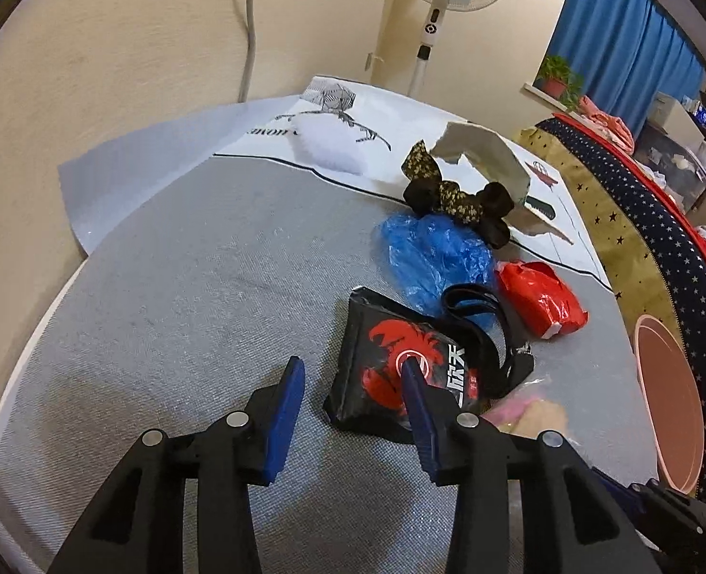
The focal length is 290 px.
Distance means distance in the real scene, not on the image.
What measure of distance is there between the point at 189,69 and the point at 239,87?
0.338ft

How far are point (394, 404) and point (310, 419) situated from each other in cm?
3.6

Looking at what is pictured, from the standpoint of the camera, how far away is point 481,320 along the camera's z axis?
0.518 ft

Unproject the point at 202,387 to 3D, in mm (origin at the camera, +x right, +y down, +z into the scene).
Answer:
(-65, 43, 110)

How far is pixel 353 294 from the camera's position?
0.494 feet

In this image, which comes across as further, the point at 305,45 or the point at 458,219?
the point at 305,45

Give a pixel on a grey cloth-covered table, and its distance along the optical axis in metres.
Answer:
[163,313], 0.126 metres

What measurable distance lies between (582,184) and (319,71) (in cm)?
71.1

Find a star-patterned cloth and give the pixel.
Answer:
(640, 209)

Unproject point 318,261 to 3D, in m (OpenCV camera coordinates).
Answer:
(-0.020, -0.015, 0.171)

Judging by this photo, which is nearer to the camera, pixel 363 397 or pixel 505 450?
pixel 505 450

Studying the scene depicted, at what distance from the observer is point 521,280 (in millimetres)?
164

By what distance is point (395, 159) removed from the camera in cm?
29.0

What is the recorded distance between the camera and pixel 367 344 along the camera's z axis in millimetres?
133

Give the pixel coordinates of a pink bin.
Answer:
(669, 399)

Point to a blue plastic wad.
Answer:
[430,255]

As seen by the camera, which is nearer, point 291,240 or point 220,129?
point 291,240

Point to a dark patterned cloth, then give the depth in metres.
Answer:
(455, 198), 0.192 metres

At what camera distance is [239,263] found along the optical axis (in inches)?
6.19

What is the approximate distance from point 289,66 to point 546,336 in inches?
19.16

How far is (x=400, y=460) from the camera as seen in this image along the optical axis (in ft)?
0.356

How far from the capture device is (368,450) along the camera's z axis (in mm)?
110

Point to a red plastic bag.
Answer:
[541,299]
